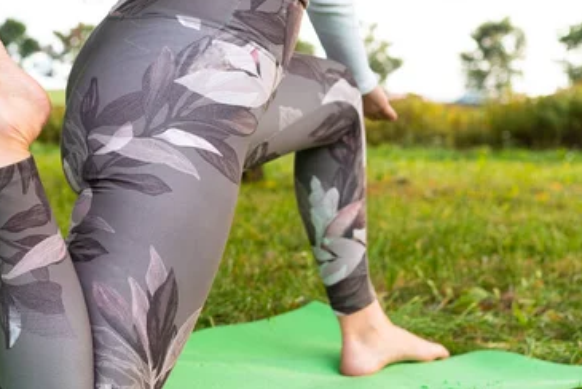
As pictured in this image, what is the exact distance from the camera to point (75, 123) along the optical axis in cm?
146

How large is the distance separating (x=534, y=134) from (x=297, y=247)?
28.6 feet

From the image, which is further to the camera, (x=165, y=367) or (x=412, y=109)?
(x=412, y=109)

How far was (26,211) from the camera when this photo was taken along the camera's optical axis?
49.1 inches

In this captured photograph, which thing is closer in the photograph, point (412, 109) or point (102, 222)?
point (102, 222)

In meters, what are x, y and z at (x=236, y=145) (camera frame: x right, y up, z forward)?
(-0.09, 0.08, 1.50)

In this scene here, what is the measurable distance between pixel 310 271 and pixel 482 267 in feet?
2.01

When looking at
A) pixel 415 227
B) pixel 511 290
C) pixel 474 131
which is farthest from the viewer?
pixel 474 131

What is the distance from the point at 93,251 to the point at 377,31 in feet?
62.7

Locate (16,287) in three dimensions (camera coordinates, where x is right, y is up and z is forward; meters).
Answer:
(-0.39, -0.13, 1.26)

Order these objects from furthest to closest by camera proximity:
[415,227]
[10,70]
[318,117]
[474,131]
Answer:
1. [474,131]
2. [415,227]
3. [318,117]
4. [10,70]

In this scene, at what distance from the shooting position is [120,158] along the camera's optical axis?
1.39 metres

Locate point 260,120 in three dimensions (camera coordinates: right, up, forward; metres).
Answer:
(-0.06, 0.14, 1.67)

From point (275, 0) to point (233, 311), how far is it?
132 cm

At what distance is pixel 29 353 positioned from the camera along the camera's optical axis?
1.26m

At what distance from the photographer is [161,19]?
1480 mm

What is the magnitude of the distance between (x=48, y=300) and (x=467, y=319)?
165 cm

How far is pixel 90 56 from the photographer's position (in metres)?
1.50

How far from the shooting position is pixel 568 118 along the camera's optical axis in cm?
1135

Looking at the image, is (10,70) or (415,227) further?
(415,227)

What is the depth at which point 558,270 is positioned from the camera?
318 cm

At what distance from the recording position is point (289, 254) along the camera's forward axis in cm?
334

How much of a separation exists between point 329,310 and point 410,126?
382 inches
